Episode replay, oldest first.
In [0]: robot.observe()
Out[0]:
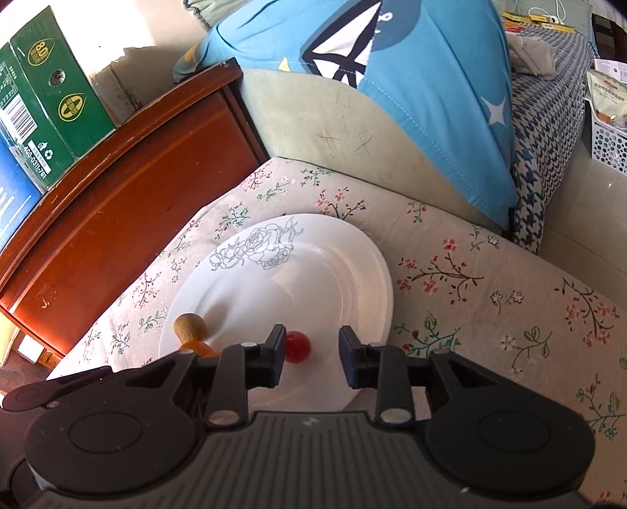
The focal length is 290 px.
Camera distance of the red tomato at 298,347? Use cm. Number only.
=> 17.9
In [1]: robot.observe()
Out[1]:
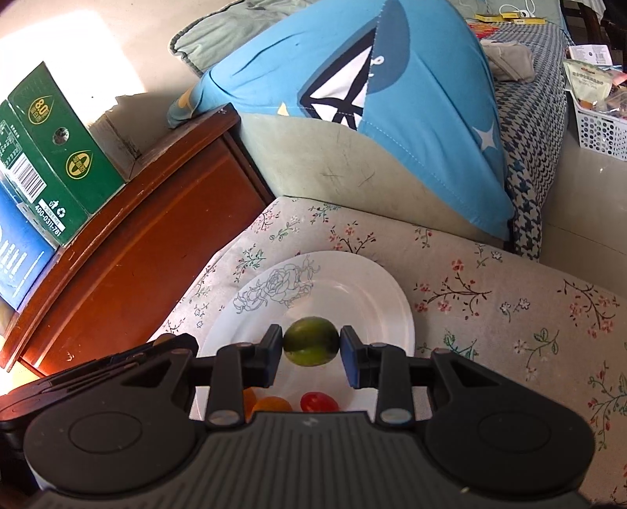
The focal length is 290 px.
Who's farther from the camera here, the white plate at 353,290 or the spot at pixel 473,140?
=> white plate at 353,290
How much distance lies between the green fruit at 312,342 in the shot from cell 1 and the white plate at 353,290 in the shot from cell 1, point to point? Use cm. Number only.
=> 12.0
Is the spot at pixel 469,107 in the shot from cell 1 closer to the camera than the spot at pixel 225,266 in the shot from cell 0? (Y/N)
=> Y.
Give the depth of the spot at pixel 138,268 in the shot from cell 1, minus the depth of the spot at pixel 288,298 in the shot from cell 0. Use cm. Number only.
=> 10.5
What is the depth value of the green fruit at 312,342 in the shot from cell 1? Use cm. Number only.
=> 13.2
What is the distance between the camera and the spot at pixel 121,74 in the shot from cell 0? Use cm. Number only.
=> 47.0
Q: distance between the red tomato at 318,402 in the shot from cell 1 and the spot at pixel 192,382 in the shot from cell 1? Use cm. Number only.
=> 11.9
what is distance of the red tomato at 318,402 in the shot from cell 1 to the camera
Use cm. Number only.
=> 17.8
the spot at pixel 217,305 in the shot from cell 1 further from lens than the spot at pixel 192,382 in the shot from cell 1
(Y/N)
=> Y.
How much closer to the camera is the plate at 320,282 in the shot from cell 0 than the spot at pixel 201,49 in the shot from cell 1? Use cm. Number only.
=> 21.9
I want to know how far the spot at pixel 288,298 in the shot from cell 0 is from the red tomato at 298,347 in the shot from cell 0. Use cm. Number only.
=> 5.5
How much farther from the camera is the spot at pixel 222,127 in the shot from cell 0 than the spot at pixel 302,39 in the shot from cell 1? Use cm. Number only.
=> 16.4
